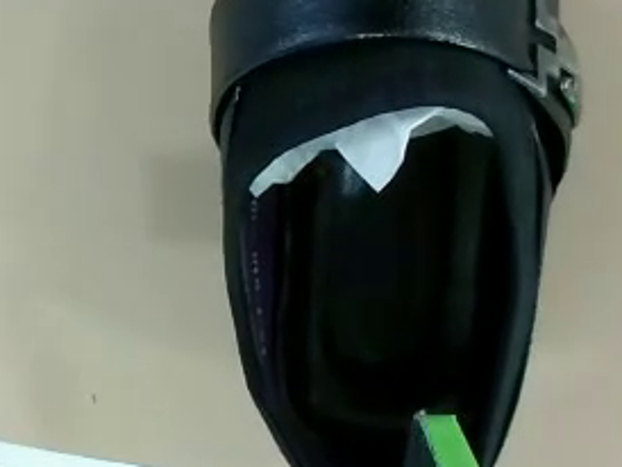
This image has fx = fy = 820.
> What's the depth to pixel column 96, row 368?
28.8 centimetres
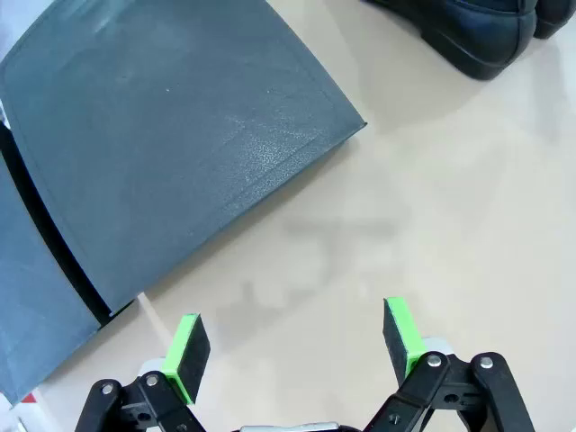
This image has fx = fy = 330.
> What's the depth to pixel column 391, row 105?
24.6 centimetres
